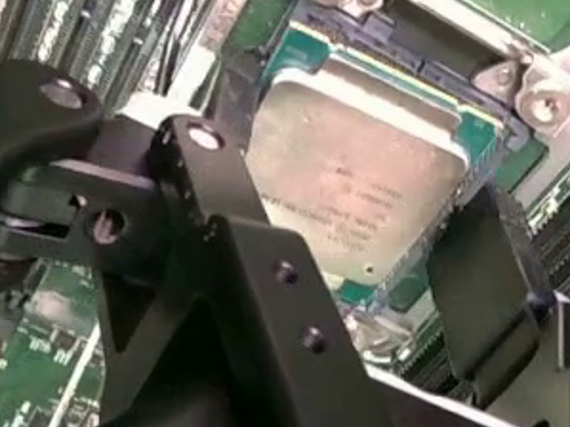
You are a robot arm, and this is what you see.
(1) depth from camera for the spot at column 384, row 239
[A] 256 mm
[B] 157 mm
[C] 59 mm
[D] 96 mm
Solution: B
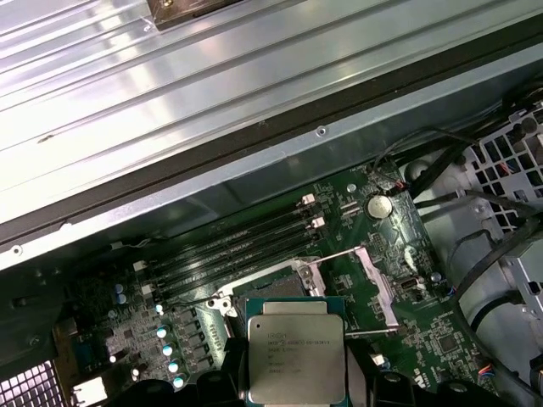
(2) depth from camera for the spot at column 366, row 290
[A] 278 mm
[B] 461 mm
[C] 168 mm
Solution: A
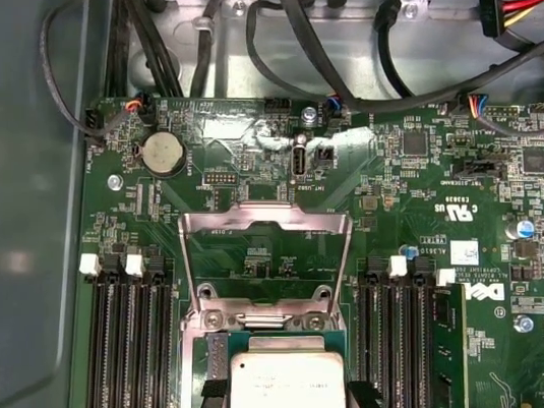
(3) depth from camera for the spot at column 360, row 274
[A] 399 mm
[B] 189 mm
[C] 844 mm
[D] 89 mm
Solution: B
